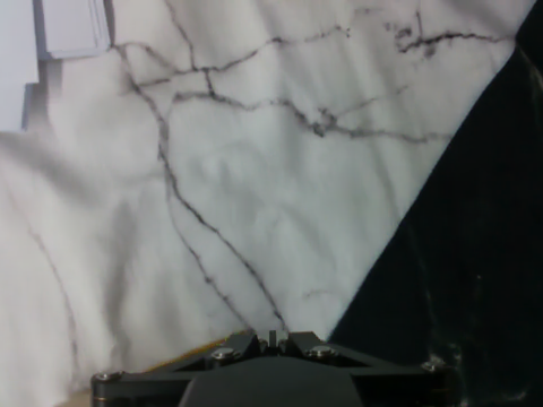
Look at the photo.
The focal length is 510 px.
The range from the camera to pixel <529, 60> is 0.366 m.
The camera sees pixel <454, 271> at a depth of 0.368 m.
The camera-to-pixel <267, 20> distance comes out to 0.348 m.
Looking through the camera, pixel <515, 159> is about 0.369 m away.
